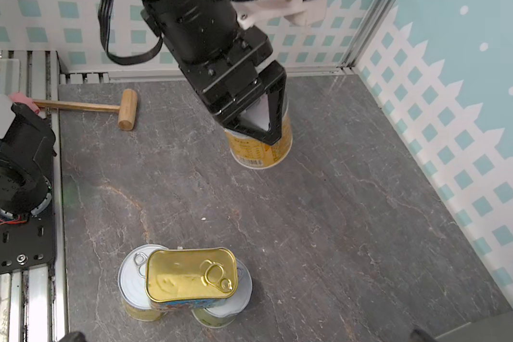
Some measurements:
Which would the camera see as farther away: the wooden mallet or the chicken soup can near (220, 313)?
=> The wooden mallet
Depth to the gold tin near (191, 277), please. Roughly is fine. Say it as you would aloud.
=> Three hundred fifty-seven millimetres
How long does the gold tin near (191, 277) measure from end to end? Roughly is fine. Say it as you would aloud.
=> Ninety-nine millimetres
